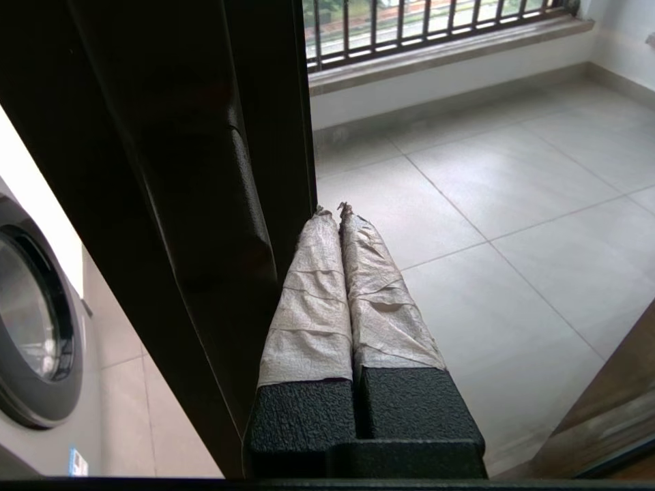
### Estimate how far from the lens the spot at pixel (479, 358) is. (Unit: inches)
approximately 49.0 in

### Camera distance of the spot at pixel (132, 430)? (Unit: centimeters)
approximately 110.1 cm

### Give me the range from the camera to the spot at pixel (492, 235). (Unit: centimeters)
approximately 154.4 cm

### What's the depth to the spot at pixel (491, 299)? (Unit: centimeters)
approximately 136.9 cm

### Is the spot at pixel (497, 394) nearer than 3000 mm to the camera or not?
yes

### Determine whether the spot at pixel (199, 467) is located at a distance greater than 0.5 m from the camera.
yes

